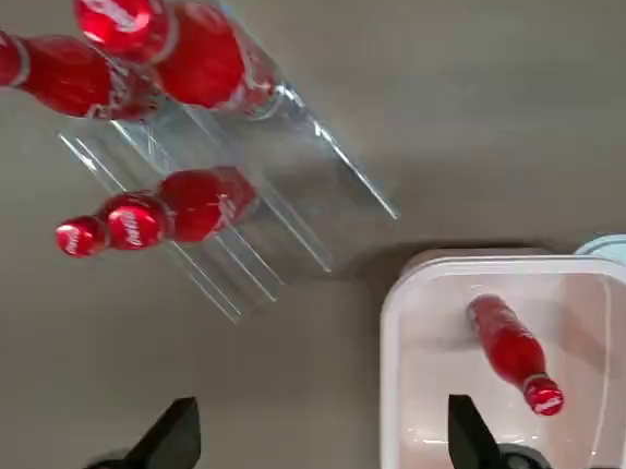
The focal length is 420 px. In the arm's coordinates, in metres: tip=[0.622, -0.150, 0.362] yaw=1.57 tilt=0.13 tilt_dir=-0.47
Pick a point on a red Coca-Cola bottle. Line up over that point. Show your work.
Red Coca-Cola bottle: pixel (204, 61)
Spot straight below the gripper: (361, 228)
Gap right in the image ≈ -0.064 m
Gap up in the image ≈ 0.131 m
Image right, in the arm's axes = (cos(yaw), sin(yaw)) = (cos(1.57), sin(1.57)) = (0.001, 1.000)
Image up, in the arm's axes = (-sin(yaw), cos(yaw)) = (-1.000, 0.001)
Move = gap right × image right + gap up × image up = -0.064 × (0.001, 1.000) + 0.131 × (-1.000, 0.001) = (-0.131, -0.064) m
New position = tip + move = (0.622, -0.150) + (-0.131, -0.064) = (0.491, -0.214) m
Length of the move = √((-0.131)² + (-0.064)²) = 0.146 m
Lined up before moving (within 0.02 m)? 0.146 ≥ 0.02, so no
